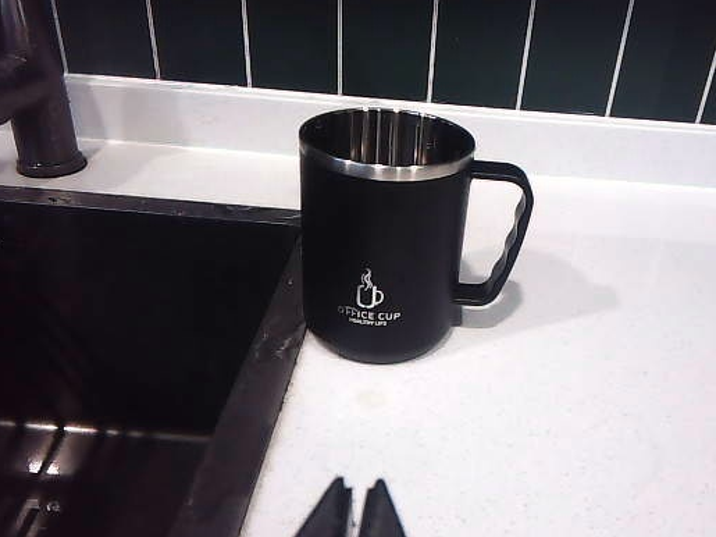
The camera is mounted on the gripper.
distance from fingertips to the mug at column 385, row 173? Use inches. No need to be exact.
roughly 8 inches
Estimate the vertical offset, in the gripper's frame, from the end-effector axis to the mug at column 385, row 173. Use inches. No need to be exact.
down 1 inch
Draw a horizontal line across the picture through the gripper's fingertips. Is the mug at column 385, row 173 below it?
no
